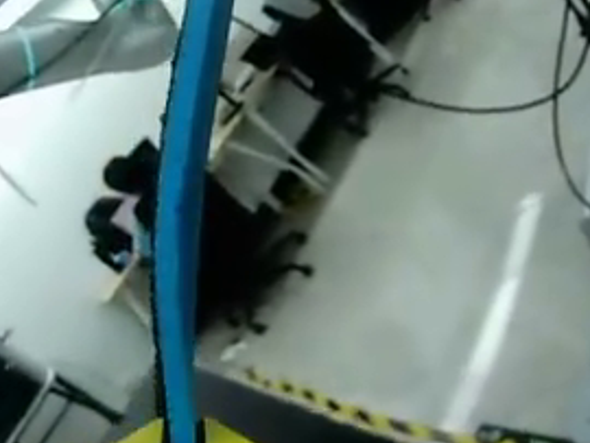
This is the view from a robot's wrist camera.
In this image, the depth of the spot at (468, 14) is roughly 9 feet.
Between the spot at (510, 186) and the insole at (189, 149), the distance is 6 feet.
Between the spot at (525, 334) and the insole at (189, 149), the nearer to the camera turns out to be the insole at (189, 149).
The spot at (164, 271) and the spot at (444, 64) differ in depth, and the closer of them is the spot at (164, 271).
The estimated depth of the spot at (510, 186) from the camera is 5 feet.
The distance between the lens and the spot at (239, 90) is 11 feet.
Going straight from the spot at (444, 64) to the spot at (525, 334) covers 7 feet.
